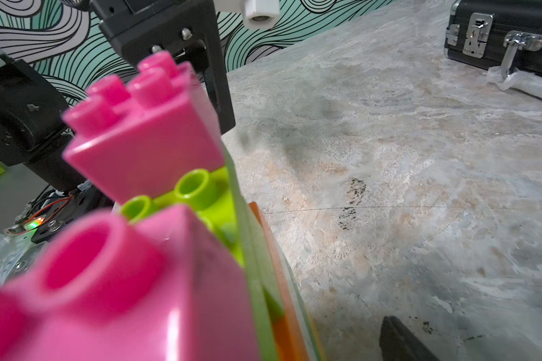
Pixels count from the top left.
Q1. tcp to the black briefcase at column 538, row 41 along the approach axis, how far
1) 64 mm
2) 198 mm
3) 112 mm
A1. 2

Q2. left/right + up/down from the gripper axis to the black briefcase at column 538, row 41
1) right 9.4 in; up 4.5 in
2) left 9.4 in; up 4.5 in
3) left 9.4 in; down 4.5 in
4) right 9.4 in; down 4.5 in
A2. 1

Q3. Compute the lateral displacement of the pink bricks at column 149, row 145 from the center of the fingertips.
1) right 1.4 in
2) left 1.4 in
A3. 2

